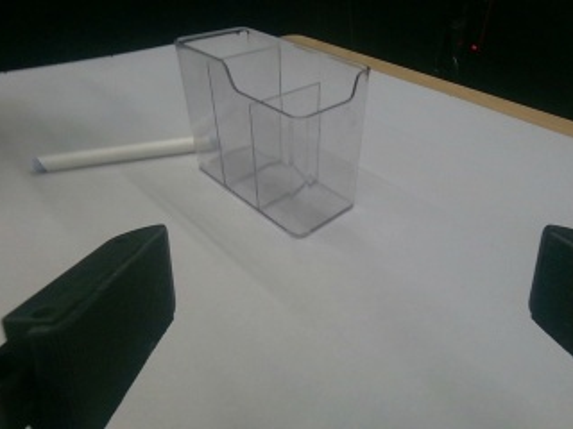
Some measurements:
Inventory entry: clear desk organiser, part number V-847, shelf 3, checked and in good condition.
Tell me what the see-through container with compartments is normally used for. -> It is normally used for holding and organising small items such as pens and stationery.
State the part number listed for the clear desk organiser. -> V-847
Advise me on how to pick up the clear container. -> Grip it gently by its opposite side walls, since thin clear plastic can crack if squeezed too hard.
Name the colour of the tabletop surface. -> White
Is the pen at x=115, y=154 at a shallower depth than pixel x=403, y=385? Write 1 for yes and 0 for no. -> 0
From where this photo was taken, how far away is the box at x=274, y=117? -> Around 8.5 inches
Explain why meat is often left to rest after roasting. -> Resting lets the juices redistribute through the meat so that fewer run out when it is carved.
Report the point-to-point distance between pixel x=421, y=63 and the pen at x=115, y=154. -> Around 73.2 inches
